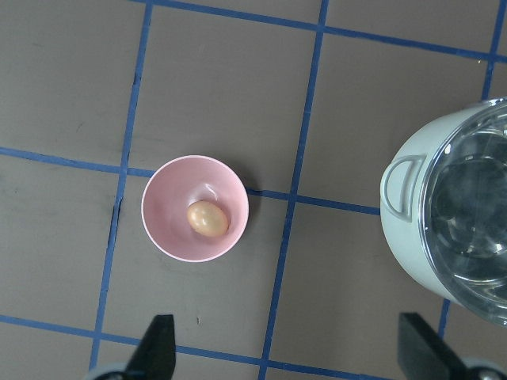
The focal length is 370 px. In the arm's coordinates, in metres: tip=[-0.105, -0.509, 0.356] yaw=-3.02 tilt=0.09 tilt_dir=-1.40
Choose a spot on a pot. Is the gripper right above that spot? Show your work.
Pot: at (403, 229)
Where the gripper would land: (266, 228)
Error right in the image ≈ 0.156 m
Error up in the image ≈ 0.008 m
Image right, in the arm's axes = (cos(yaw), sin(yaw)) = (cos(-3.02), sin(-3.02)) = (-0.993, -0.121)
Image up, in the arm's axes = (-sin(yaw), cos(yaw)) = (0.121, -0.993)
Move = error right × image right + error up × image up = 0.156 × (-0.993, -0.121) + 0.008 × (0.121, -0.993) = (-0.154, -0.027) m
Target = tip + move = (-0.105, -0.509) + (-0.154, -0.027) = (-0.259, -0.536) m
Distance to move = √((-0.154)² + (-0.027)²) = 0.156 m
Lined up (within 0.02 m)? 0.156 ≥ 0.02, so no
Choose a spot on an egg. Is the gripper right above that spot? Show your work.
Egg: at (209, 218)
Where the gripper would land: (266, 228)
Error right in the image ≈ -0.074 m
Error up in the image ≈ 0.018 m
Image right, in the arm's axes = (cos(yaw), sin(yaw)) = (cos(-3.02), sin(-3.02)) = (-0.993, -0.121)
Image up, in the arm's axes = (-sin(yaw), cos(yaw)) = (0.121, -0.993)
Move = error right × image right + error up × image up = -0.074 × (-0.993, -0.121) + 0.018 × (0.121, -0.993) = (0.076, -0.009) m
Target = tip + move = (-0.105, -0.509) + (0.076, -0.009) = (-0.029, -0.518) m
Distance to move = √(0.076² + (-0.009)²) = 0.077 m
Lined up (within 0.02 m)? 0.077 ≥ 0.02, so no
